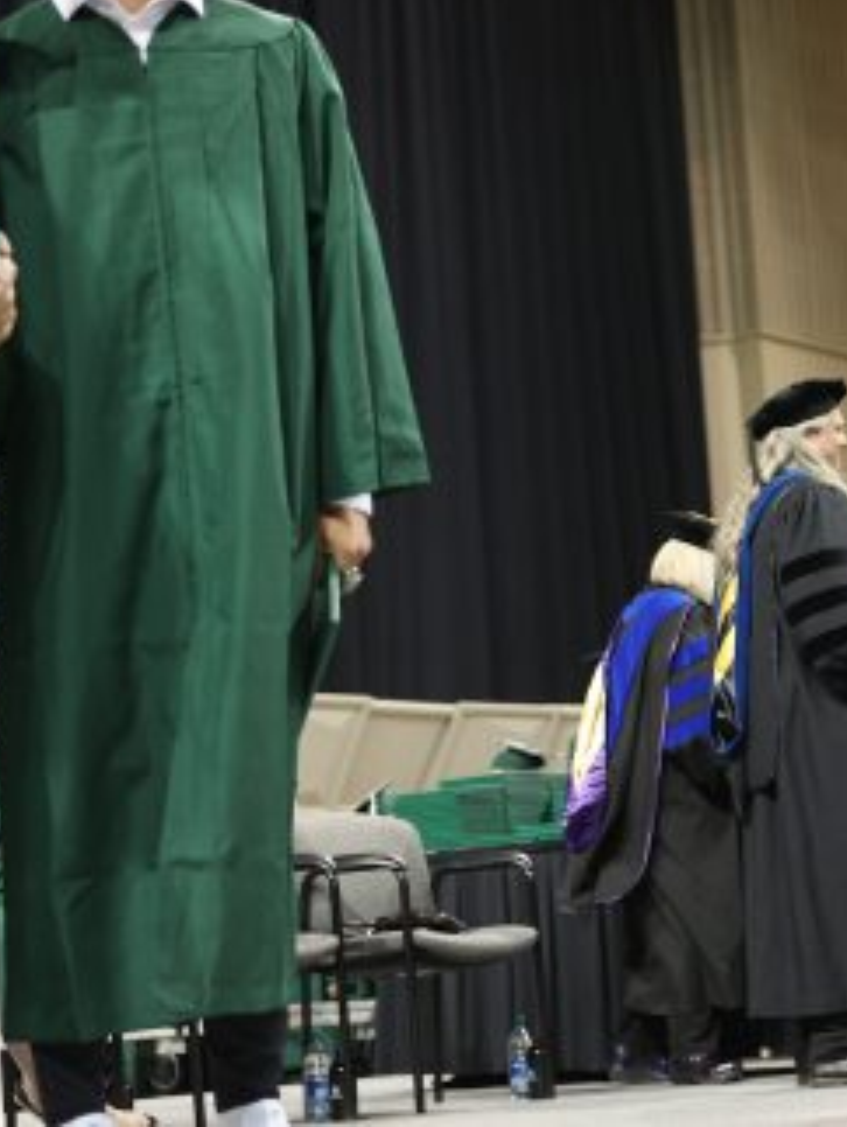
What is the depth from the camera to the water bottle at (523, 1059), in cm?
764.8
